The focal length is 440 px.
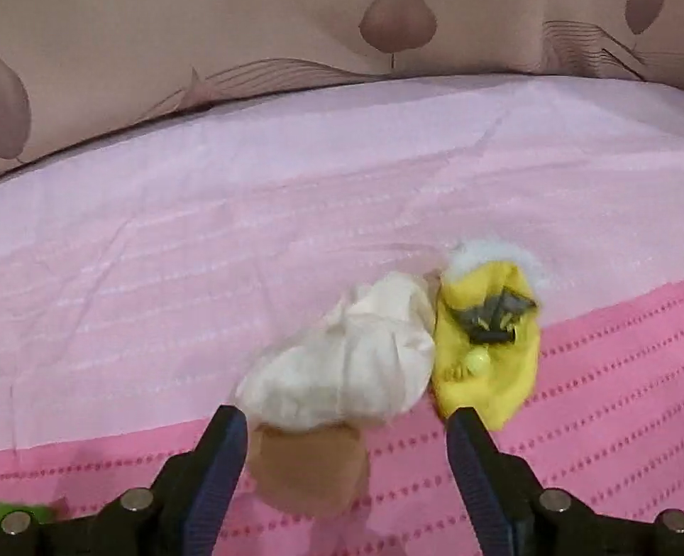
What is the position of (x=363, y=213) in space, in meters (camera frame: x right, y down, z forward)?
(0.012, -0.035, 0.237)

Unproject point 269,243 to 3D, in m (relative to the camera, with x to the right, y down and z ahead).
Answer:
(-0.038, -0.018, 0.227)

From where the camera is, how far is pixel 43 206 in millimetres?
240

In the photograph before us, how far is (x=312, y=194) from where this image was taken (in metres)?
0.24

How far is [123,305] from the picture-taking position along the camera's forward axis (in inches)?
8.15

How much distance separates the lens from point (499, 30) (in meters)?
0.27

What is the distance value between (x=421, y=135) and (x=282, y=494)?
22.2 cm

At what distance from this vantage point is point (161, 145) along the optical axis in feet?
0.86

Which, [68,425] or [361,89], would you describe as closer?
[68,425]

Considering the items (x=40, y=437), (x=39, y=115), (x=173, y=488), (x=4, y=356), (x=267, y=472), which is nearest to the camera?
(x=173, y=488)

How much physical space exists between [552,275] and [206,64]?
0.25 meters

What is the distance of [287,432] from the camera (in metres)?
0.14

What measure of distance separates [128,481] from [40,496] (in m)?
0.05

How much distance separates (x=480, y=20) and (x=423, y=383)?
26.1cm

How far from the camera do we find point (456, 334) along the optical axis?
0.18 meters

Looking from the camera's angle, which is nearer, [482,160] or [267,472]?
[267,472]

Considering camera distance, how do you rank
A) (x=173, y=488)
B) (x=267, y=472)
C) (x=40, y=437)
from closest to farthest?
(x=173, y=488), (x=267, y=472), (x=40, y=437)

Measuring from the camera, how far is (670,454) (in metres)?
0.17

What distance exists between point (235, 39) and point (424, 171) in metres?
0.15

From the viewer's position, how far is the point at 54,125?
241 mm

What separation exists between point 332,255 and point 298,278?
0.86 inches

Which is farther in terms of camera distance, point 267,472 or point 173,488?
point 267,472

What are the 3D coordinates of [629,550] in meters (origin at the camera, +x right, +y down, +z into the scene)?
(0.056, 0.053, 0.058)
